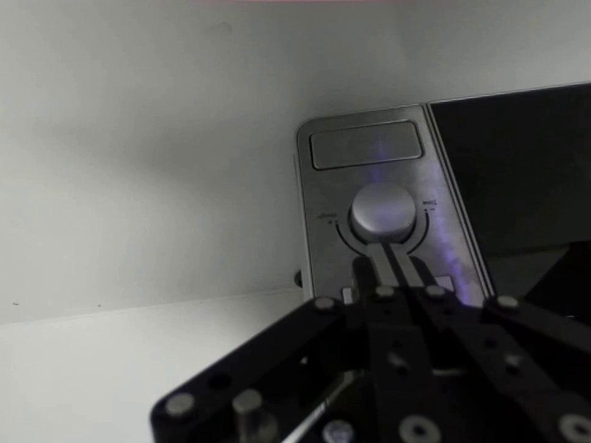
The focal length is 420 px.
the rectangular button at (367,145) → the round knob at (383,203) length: 0.047 meters
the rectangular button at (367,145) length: 0.059 meters
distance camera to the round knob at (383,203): 0.198 meters
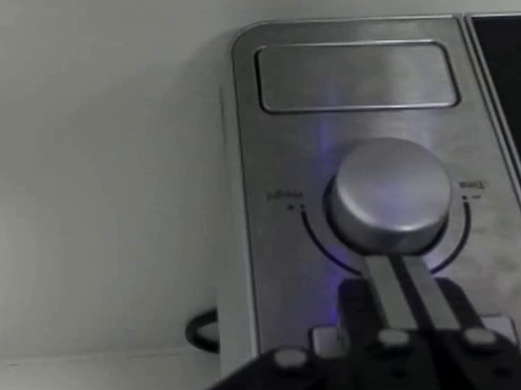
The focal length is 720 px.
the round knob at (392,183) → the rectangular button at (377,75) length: 0.050 meters
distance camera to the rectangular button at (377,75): 0.220 meters
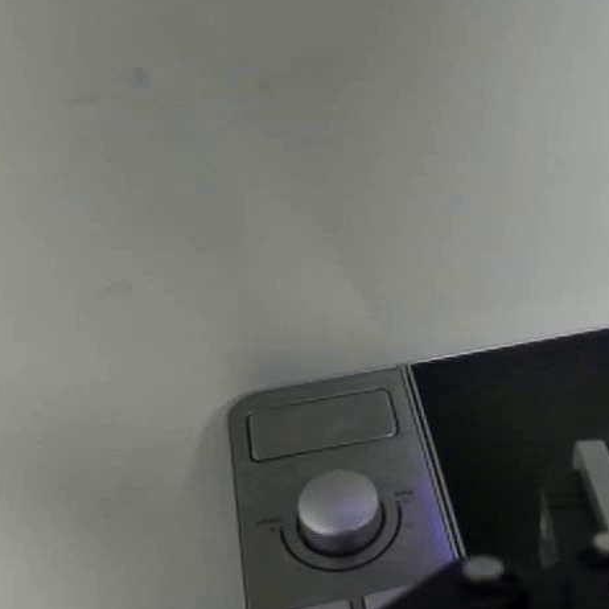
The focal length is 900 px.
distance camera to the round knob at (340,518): 0.322 meters
